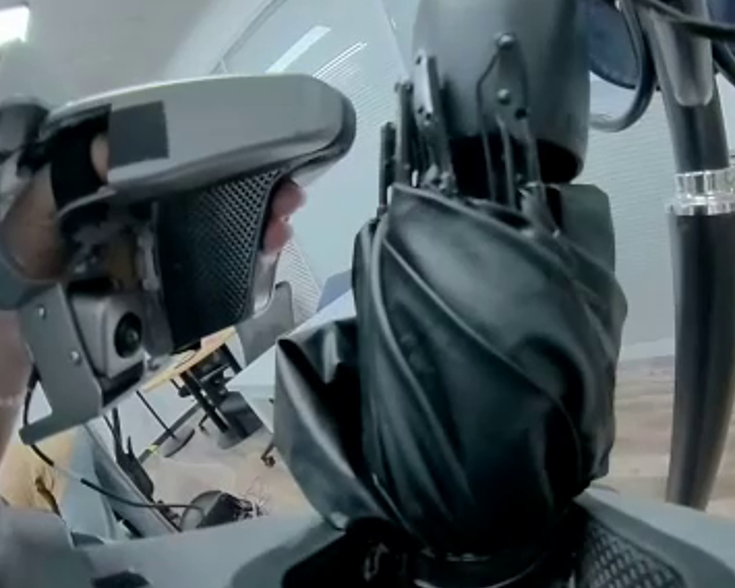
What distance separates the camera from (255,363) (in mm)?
1206

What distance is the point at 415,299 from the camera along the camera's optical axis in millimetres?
73

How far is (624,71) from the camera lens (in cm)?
13.0

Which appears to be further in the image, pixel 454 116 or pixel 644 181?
pixel 644 181

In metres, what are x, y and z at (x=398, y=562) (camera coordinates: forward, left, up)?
(0.076, -0.003, -0.081)

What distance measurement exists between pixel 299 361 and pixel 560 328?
7.1 centimetres

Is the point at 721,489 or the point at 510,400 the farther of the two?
the point at 721,489

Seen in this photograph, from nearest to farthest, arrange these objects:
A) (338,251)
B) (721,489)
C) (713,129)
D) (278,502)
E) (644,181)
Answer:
(713,129), (721,489), (644,181), (278,502), (338,251)

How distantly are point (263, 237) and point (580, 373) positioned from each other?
130 mm

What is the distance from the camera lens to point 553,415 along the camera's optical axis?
6.2 cm

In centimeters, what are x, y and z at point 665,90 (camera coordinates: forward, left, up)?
(10.1, -14.2, 11.9)

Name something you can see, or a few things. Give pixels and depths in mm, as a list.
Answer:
- folded black umbrella (483, 332): 66 mm
- coat rack (704, 272): 106 mm

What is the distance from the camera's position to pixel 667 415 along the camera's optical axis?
73.7 centimetres

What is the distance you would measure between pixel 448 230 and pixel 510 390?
0.04 meters

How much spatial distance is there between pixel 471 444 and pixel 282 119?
0.11 meters

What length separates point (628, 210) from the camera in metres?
0.92

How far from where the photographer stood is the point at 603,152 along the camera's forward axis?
2.961 feet

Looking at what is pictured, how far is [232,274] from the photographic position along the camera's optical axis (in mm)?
142
